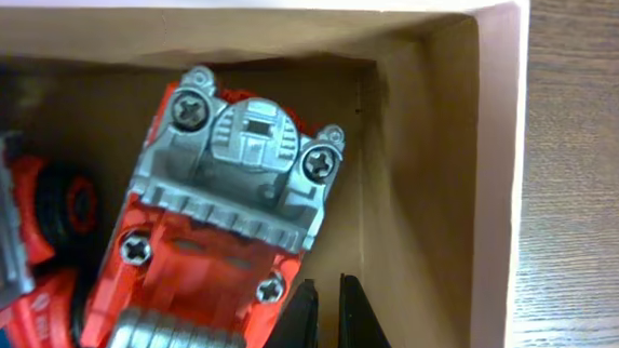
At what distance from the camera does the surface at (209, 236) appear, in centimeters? The surface at (209, 236) sits about 9.9 cm away.
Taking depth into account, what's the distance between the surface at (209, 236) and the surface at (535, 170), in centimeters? approx 17.4 cm
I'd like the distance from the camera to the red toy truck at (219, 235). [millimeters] Looks like 100 mm.
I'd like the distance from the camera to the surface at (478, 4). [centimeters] It's about 6.6 cm away.
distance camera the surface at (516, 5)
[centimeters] The surface at (516, 5) sits about 6.3 cm away.
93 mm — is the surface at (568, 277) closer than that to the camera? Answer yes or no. No
